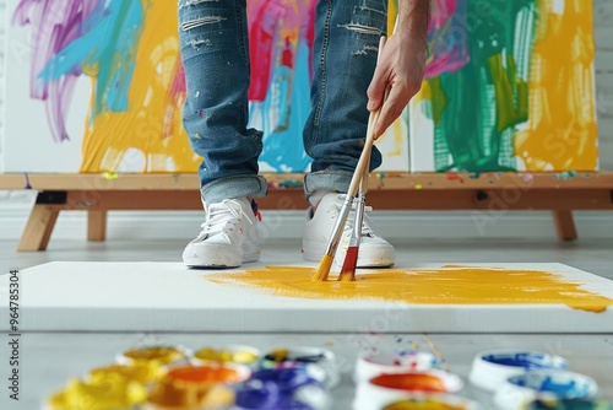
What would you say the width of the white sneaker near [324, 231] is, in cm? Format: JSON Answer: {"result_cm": 9}
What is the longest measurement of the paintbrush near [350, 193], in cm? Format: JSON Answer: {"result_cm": 36}
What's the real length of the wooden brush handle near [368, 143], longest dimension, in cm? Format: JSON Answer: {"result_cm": 24}
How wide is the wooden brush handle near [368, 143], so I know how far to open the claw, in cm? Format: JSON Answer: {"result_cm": 1}
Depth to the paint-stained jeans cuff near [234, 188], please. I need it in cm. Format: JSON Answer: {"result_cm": 167}
